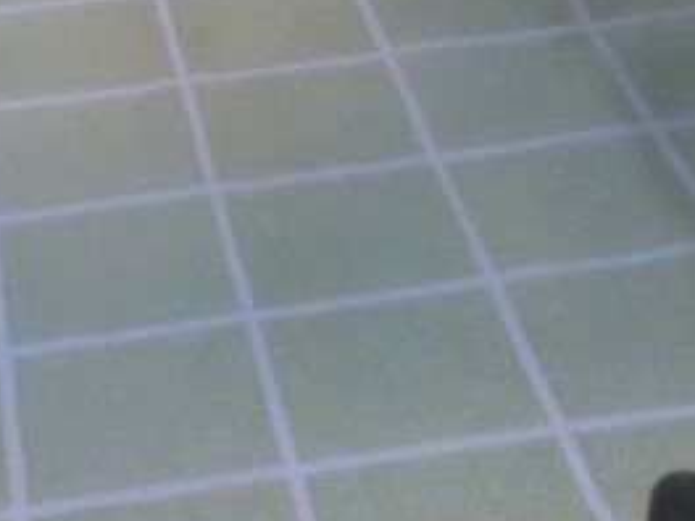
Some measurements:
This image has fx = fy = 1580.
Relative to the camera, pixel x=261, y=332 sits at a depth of 30.6 cm.
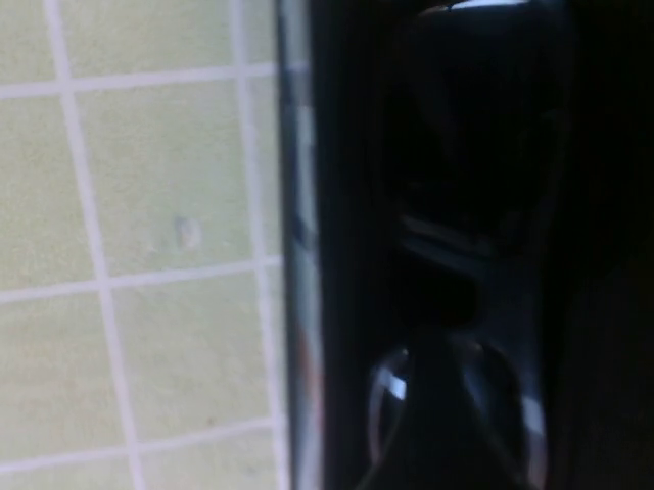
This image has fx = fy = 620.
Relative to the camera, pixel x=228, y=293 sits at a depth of 15.8 cm.
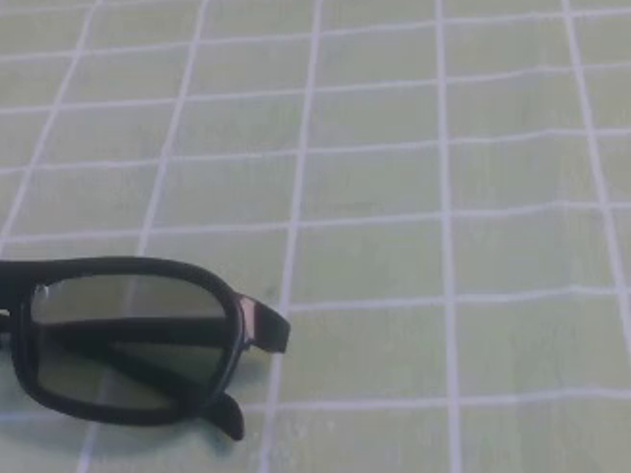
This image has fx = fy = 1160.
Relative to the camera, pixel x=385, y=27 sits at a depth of 47.2 cm.
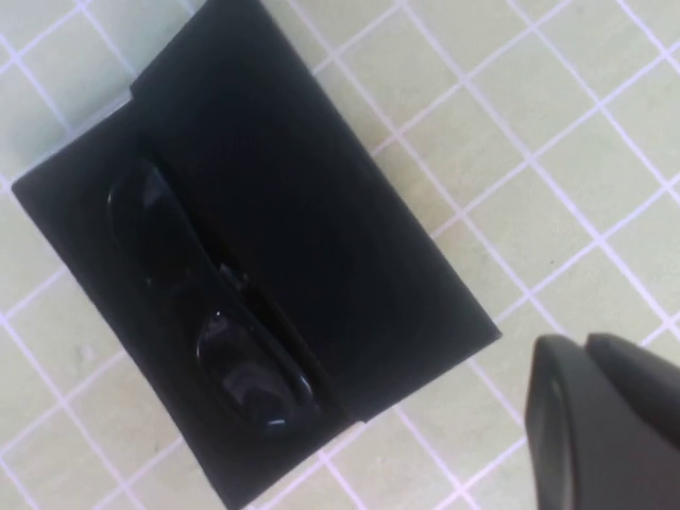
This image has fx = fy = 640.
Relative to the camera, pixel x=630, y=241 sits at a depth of 30.1 cm.
